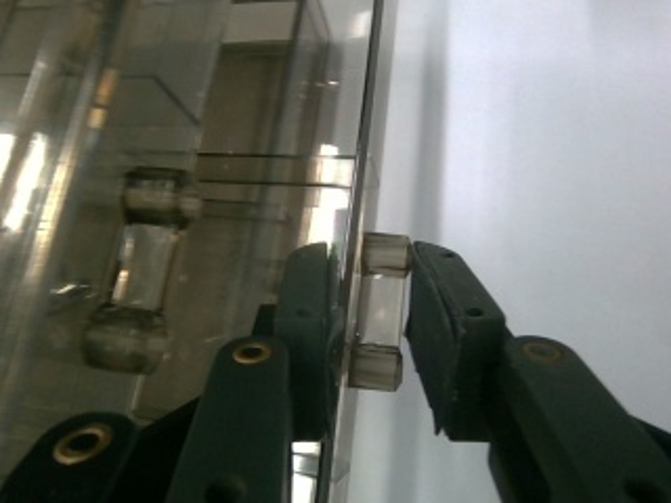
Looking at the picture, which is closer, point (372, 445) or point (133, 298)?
point (133, 298)

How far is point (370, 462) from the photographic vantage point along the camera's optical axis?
14.3 centimetres

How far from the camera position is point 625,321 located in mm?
142

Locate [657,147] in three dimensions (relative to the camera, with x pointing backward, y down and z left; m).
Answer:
(-0.155, -0.035, -0.109)

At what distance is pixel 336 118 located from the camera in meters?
0.177

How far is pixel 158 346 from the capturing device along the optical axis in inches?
2.67

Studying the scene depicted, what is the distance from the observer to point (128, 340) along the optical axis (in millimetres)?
71

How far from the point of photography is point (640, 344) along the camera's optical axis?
0.460 ft

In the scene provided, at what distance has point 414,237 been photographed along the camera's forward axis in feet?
0.526

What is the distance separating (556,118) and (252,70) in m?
0.117

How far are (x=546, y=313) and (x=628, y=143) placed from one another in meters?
0.066

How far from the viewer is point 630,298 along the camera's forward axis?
0.144 meters

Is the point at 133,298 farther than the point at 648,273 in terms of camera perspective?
No

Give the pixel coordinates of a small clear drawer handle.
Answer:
[382,315]

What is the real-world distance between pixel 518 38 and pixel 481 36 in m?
0.014

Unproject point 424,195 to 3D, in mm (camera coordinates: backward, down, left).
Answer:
(-163, -20, -32)

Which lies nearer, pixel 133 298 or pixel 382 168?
pixel 133 298

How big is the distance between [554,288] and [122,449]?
0.444ft
